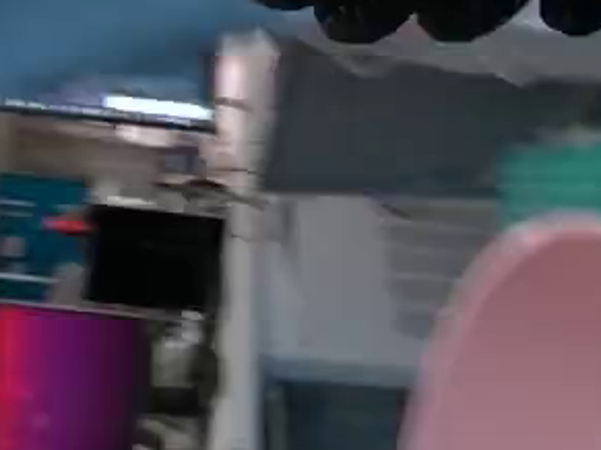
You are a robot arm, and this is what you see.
Let me know the depth of the spot at (579,430). Measure in mm. Roughly is fine.
241
Not the pixel distance, the real one: how far is the spot at (473,438) from the spot at (98,13), in mm? Roughly is fine.
279
Work out whether the spot at (473,438) or the spot at (98,13) is the more distant one.
spot at (98,13)
Camera distance of the spot at (484,442), in mm? Roughly is fine.
256
I want to know how far the spot at (579,430) is from the spot at (484,442). Measure in mm. Roughly is fine.
29
